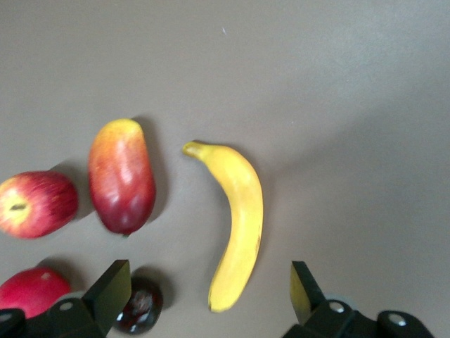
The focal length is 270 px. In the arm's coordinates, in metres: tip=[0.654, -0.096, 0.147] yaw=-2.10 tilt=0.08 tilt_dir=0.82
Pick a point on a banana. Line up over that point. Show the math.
Banana: pixel (239, 211)
Spot straight below the gripper: (229, 216)
Error right in the image ≈ 0.013 m
Error up in the image ≈ 0.013 m
Image right, in the arm's axes = (cos(yaw), sin(yaw)) = (cos(-2.10), sin(-2.10)) = (-0.505, -0.863)
Image up, in the arm's axes = (-sin(yaw), cos(yaw)) = (0.863, -0.505)
Move = error right × image right + error up × image up = 0.013 × (-0.505, -0.863) + 0.013 × (0.863, -0.505) = (0.005, -0.018) m
New position = tip + move = (0.654, -0.096) + (0.005, -0.018) = (0.659, -0.114) m
Length of the move = √(0.005² + (-0.018)²) = 0.019 m
Already lined up (within 0.02 m)? 0.019 < 0.02, so yes
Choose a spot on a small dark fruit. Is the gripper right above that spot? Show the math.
Small dark fruit: pixel (138, 305)
Spot straight below the gripper: (229, 216)
Error right in the image ≈ -0.094 m
Error up in the image ≈ -0.084 m
Image right, in the arm's axes = (cos(yaw), sin(yaw)) = (cos(-2.10), sin(-2.10)) = (-0.505, -0.863)
Image up, in the arm's axes = (-sin(yaw), cos(yaw)) = (0.863, -0.505)
Move = error right × image right + error up × image up = -0.094 × (-0.505, -0.863) + (-0.084) × (0.863, -0.505) = (-0.025, 0.124) m
New position = tip + move = (0.654, -0.096) + (-0.025, 0.124) = (0.629, 0.028) m
Length of the move = √((-0.025)² + 0.124²) = 0.126 m
Lined up (within 0.02 m)? 0.126 ≥ 0.02, so no
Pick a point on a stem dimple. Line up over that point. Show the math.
Stem dimple: pixel (18, 207)
Spot straight below the gripper: (229, 216)
Error right in the image ≈ -0.202 m
Error up in the image ≈ 0.024 m
Image right, in the arm's axes = (cos(yaw), sin(yaw)) = (cos(-2.10), sin(-2.10)) = (-0.505, -0.863)
Image up, in the arm's axes = (-sin(yaw), cos(yaw)) = (0.863, -0.505)
Move = error right × image right + error up × image up = -0.202 × (-0.505, -0.863) + 0.024 × (0.863, -0.505) = (0.123, 0.162) m
New position = tip + move = (0.654, -0.096) + (0.123, 0.162) = (0.777, 0.066) m
Length of the move = √(0.123² + 0.162²) = 0.203 m
Already lined up (within 0.02 m)? 0.203 ≥ 0.02, so no
